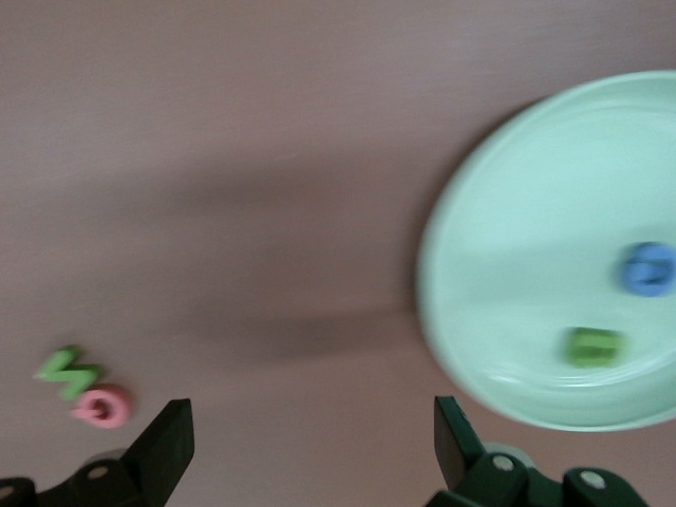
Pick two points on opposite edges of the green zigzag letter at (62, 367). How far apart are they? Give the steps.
Real size ≈ 3.2 cm
Endpoints: (51, 356), (85, 388)
Size in pixels = √((85 − 51)² + (388 − 356)²) = 47 px
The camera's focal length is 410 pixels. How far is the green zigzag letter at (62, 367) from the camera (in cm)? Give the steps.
Depth = focal length × real size ÷ size in pixels = 410 × 3.2 ÷ 47 = 27.9 cm
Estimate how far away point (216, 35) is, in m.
0.21
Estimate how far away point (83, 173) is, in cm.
23.9
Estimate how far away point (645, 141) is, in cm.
21.1
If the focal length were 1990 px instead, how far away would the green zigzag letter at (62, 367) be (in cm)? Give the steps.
Depth = focal length × real size ÷ size in pixels = 1990 × 3.2 ÷ 47 = 135.5 cm
